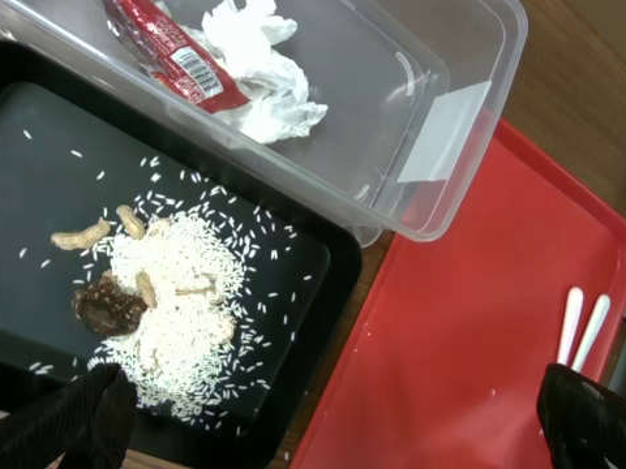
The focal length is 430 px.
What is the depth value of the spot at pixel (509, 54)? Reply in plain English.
It's 0.279 m away.
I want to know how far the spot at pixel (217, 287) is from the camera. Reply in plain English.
Maybe 0.312 m.
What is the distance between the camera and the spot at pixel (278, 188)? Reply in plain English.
Maybe 0.306 m.
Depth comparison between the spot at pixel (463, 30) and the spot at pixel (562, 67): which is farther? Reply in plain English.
The spot at pixel (562, 67).
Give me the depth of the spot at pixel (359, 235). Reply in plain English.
Maybe 0.344 m.
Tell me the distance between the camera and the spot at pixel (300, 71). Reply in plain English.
0.305 m or so.
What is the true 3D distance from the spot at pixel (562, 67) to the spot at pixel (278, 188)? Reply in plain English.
Best guess: 0.350 m.
